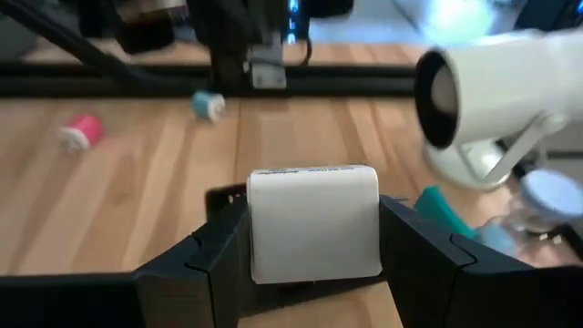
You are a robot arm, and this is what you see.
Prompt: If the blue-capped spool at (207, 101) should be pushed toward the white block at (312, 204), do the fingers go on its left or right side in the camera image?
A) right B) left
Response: B

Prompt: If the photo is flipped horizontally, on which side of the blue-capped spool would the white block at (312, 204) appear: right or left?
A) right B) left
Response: B

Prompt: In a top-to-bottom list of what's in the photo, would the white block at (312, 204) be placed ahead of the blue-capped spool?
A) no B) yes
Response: A

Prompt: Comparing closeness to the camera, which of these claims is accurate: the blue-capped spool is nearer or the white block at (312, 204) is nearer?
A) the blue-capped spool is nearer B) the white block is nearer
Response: B

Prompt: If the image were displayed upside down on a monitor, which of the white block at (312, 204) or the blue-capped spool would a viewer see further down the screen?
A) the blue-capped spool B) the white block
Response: A

